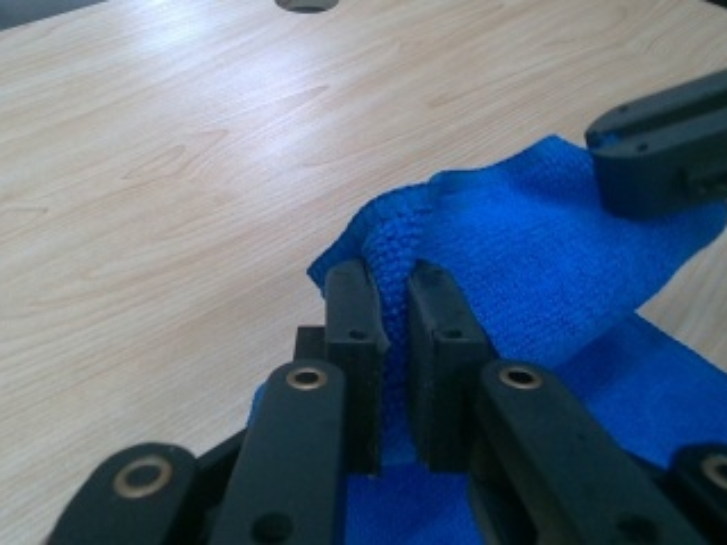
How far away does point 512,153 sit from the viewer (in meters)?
0.27

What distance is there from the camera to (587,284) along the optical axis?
0.405 ft

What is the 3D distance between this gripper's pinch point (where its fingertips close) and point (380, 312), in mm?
21

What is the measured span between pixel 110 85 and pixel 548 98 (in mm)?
267

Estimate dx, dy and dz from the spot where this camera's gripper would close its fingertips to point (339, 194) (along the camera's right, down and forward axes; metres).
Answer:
(-0.015, -0.046, 0.130)

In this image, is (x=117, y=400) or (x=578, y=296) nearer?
(x=578, y=296)

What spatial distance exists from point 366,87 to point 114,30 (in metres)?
0.18

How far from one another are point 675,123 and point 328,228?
5.64 inches

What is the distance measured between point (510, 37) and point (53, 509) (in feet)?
1.23

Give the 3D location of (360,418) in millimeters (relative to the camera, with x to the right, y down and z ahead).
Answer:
(-1, 23, 78)

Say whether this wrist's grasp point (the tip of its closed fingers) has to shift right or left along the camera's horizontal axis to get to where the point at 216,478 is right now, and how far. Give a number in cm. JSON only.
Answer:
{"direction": "left", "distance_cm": 2.2}

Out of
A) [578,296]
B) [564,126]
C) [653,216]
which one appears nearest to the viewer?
[578,296]

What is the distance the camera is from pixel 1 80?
28.5 centimetres

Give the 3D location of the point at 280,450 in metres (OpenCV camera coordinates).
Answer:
(-0.010, 0.021, 0.056)

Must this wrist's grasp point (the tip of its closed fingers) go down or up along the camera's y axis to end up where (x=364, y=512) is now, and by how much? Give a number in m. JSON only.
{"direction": "down", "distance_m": 0.068}

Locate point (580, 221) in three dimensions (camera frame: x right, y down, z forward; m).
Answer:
(0.058, -0.014, 0.136)

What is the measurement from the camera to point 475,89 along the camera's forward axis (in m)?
0.31

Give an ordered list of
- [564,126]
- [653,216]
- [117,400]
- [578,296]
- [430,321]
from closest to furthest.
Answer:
[430,321] < [578,296] < [653,216] < [117,400] < [564,126]

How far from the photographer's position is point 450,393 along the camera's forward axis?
75 mm

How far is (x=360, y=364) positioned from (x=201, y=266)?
153 millimetres

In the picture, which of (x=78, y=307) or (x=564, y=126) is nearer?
(x=78, y=307)

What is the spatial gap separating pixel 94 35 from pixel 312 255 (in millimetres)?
245

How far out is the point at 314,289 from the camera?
0.21 meters

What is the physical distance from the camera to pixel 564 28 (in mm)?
365

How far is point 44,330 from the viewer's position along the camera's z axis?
187 mm

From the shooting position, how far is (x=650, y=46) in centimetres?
35.6

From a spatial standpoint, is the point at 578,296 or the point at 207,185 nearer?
the point at 578,296
